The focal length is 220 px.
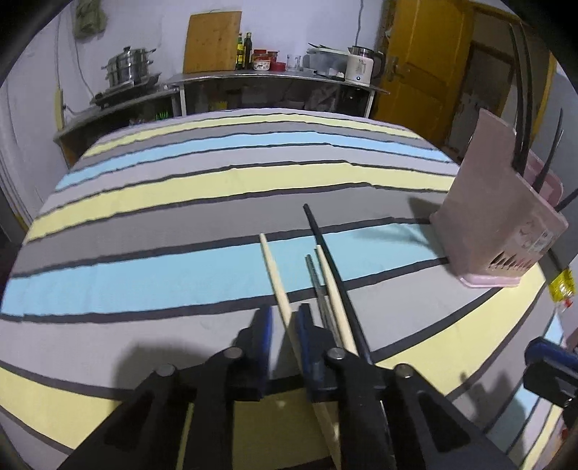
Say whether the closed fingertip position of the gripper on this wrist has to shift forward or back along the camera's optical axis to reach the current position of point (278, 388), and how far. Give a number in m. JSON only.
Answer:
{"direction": "back", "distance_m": 0.030}

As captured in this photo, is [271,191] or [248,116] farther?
[248,116]

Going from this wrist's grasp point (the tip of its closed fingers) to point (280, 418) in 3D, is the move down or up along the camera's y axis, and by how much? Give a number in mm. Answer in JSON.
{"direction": "down", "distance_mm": 50}

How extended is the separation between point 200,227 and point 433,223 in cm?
22.8

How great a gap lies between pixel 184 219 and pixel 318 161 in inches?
6.46

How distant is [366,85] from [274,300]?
1.259 metres

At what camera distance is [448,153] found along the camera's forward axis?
242.5 cm

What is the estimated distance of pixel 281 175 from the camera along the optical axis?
0.713ft

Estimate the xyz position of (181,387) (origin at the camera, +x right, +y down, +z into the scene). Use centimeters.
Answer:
(-3.7, 4.8, 6.1)

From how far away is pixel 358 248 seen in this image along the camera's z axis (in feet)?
0.539

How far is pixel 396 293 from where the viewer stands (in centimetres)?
14.2

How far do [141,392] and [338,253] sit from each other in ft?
0.480

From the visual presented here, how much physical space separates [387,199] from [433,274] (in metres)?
0.094

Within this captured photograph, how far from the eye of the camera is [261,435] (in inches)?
3.28

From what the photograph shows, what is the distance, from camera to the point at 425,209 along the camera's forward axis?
21.3 centimetres

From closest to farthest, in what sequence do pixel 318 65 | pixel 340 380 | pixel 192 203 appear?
pixel 340 380
pixel 192 203
pixel 318 65

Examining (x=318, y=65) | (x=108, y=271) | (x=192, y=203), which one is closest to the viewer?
(x=108, y=271)

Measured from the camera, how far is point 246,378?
7.0 cm

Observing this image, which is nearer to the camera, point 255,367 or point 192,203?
point 255,367

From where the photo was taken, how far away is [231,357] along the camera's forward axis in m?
0.076

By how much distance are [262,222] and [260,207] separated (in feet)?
0.059

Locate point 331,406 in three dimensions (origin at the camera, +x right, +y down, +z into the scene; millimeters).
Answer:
(23, 78, 92)

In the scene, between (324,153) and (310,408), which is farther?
(324,153)

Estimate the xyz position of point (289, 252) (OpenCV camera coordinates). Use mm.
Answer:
(2, 0, 156)

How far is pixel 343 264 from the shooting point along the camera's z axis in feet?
0.505

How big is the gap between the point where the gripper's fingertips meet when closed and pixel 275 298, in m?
0.010

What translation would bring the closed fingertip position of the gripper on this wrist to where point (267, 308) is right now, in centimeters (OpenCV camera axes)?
(-1.0, -0.5, -1.3)
